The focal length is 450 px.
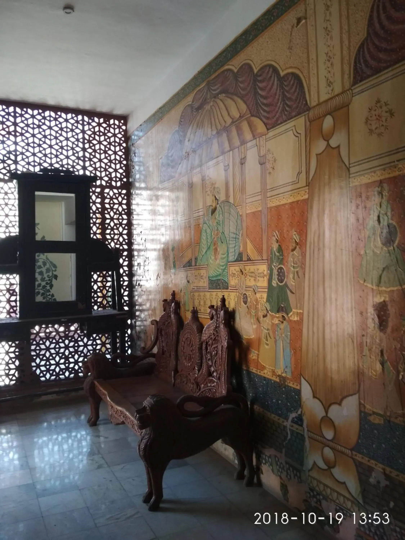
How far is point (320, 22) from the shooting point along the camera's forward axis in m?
2.34

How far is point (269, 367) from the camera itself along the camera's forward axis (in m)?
2.76

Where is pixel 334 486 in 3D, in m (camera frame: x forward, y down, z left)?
(2.25, 1.07, -0.66)

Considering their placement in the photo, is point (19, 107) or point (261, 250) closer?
point (261, 250)

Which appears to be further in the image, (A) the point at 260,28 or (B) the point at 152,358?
(B) the point at 152,358

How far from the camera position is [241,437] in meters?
2.81

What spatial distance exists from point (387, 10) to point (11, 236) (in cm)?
372

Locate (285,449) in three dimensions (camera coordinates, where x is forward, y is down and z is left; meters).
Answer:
(2.62, 1.04, -0.48)

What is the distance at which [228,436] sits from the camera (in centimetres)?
279

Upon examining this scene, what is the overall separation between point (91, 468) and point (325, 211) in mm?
2335

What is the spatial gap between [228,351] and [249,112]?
1.58m

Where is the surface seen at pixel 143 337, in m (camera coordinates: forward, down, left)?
(5.07, 0.76, 0.66)

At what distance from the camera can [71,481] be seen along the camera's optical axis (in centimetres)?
295

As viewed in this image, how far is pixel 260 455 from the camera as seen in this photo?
2857mm

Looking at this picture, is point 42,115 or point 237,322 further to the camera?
point 42,115

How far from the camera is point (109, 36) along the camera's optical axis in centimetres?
366

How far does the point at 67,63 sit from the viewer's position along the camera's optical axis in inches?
163

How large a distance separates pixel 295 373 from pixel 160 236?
2338 mm

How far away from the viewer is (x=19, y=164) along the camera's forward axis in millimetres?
4895

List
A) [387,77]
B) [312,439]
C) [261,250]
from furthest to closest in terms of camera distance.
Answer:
[261,250] → [312,439] → [387,77]

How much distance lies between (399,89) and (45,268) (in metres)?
3.54

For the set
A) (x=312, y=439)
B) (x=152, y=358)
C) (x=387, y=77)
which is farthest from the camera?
(x=152, y=358)

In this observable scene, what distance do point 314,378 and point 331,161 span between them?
1.13 meters
